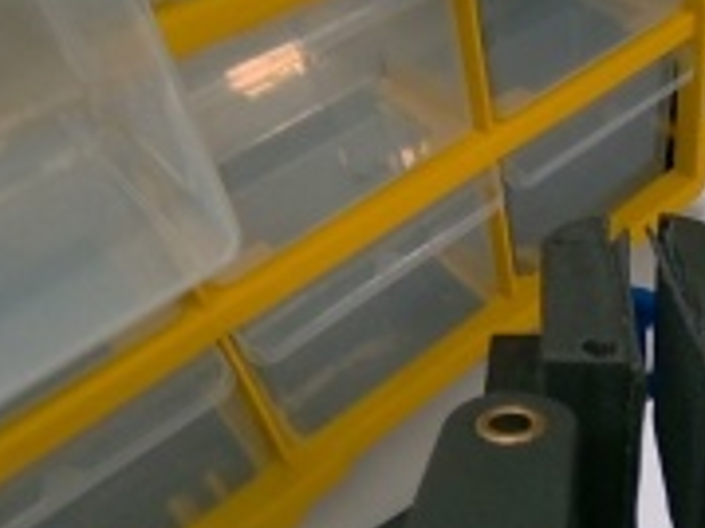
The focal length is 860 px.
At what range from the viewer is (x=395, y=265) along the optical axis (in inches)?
12.54

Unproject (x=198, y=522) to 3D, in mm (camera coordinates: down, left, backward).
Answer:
(98, 56, -347)

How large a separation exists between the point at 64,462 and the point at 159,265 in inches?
5.90

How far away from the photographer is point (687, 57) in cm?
36.6

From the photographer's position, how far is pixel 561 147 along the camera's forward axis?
0.34 metres

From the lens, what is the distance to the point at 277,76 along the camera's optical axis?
26.4 centimetres

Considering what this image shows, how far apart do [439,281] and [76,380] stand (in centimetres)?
14.4

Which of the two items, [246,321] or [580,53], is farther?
[580,53]

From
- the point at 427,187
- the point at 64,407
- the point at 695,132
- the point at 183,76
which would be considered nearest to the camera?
the point at 183,76

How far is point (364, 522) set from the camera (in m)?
0.36

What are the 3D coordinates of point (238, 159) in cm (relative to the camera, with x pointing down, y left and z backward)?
(-3.2, 3.3, -27.2)

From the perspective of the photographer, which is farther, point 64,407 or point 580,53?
point 580,53

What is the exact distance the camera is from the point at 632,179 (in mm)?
410

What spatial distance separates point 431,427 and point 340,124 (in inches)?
6.08

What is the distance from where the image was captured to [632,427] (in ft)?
0.25

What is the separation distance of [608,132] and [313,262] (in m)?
0.14

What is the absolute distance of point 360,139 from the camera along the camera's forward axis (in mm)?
296

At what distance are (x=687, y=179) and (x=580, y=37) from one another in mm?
129

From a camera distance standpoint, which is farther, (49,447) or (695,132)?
(695,132)

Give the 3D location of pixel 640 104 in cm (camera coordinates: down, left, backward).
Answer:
(-7.0, -12.5, -35.8)

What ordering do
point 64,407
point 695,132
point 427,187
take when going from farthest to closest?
point 695,132 → point 427,187 → point 64,407

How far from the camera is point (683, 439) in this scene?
3.24 inches

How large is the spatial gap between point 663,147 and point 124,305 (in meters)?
0.33
